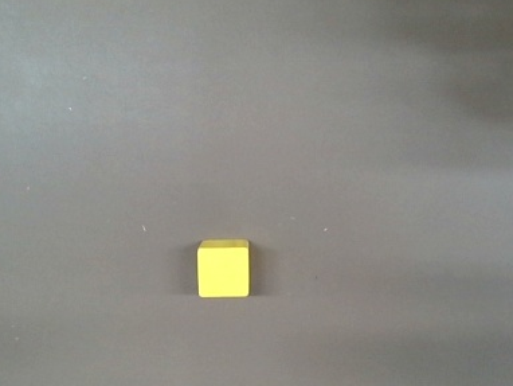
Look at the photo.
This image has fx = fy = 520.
Q1. Could you tell me the width of the small bright yellow cube? (in m)
A1. 0.050

